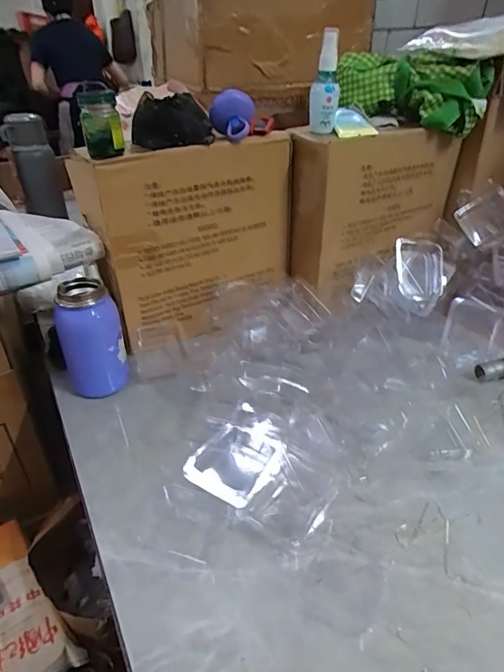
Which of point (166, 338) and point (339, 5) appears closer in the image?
point (166, 338)

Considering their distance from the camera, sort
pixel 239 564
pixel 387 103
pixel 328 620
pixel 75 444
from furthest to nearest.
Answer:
pixel 387 103 → pixel 75 444 → pixel 239 564 → pixel 328 620

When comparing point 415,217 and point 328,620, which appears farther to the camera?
point 415,217

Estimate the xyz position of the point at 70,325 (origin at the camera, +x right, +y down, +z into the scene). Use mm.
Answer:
(-214, -12, 514)

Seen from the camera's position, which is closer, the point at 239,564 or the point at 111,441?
the point at 239,564

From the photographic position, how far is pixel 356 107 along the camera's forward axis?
689 mm

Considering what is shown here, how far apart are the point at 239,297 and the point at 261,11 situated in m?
0.569

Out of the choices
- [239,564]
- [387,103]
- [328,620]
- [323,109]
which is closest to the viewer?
[328,620]

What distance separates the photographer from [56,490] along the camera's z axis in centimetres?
78.0

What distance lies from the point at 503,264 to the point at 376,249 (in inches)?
7.50

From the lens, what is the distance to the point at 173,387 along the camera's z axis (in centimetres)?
58.1

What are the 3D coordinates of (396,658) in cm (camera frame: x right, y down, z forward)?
(10.6, 23.7, 32.0)

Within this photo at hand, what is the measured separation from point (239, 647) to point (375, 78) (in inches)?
29.29

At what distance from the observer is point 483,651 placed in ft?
1.075

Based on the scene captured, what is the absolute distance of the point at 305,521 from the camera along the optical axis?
0.414m

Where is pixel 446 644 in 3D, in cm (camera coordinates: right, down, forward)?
(14.7, 23.3, 33.0)

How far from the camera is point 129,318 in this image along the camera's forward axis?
62.3 centimetres

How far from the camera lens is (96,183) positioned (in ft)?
1.863

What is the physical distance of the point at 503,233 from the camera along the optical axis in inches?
27.64

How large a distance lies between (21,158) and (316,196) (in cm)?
63.7

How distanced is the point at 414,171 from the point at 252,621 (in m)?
0.652

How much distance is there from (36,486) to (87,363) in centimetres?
34.8

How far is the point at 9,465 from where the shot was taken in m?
0.711
